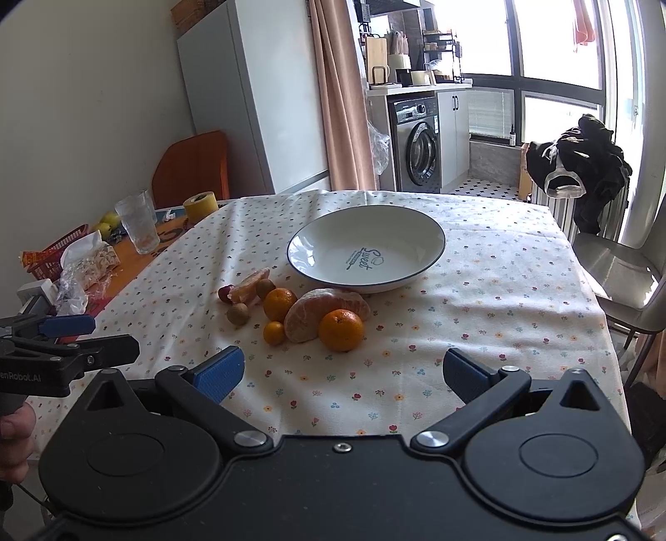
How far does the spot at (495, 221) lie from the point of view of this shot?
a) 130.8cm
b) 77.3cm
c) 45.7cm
c) 45.7cm
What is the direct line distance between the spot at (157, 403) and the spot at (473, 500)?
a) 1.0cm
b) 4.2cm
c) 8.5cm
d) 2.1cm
c) 8.5cm
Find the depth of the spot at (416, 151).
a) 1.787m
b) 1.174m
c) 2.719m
a) 1.787m
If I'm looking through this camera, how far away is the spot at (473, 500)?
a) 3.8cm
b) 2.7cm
a) 3.8cm
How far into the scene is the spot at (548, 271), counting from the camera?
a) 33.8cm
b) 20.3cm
a) 33.8cm
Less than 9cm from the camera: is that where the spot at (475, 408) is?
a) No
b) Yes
b) Yes
